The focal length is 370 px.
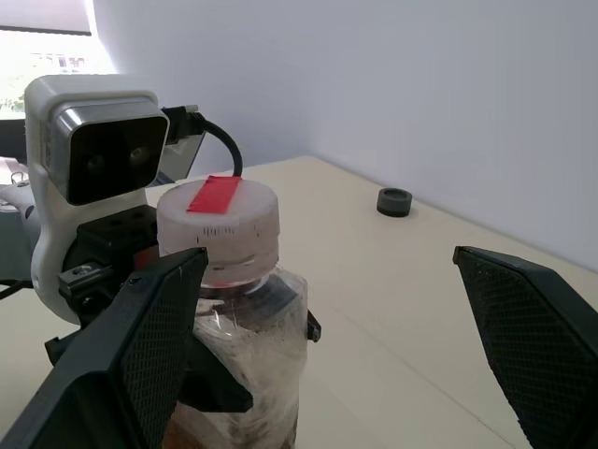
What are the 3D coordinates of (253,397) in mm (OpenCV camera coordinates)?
(-12, 57, 123)

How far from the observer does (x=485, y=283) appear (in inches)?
3.48

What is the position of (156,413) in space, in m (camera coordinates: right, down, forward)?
(-0.025, 0.036, 0.069)

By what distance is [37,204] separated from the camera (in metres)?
0.162

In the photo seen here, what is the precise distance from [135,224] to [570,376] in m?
0.165

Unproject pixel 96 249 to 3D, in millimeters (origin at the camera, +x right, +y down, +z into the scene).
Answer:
(-84, 10, 160)

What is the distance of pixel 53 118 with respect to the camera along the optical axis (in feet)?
0.425

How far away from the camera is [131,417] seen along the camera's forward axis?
62mm

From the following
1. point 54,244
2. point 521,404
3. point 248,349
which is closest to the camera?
point 521,404

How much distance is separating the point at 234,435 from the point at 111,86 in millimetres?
142

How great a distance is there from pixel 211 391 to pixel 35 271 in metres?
0.117

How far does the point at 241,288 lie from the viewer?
4.90 inches

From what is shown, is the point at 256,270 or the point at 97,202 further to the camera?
the point at 97,202

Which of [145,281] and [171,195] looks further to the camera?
[171,195]

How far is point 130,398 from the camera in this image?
0.061 meters

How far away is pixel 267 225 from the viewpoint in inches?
4.81

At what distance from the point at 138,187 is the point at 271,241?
79 mm

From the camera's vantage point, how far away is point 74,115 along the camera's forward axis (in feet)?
0.420

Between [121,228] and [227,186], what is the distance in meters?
0.064

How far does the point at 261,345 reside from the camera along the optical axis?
0.117 m

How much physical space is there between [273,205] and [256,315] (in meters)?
0.037

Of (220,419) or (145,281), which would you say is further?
(220,419)

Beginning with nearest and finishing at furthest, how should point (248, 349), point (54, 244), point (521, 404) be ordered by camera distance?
1. point (521, 404)
2. point (248, 349)
3. point (54, 244)
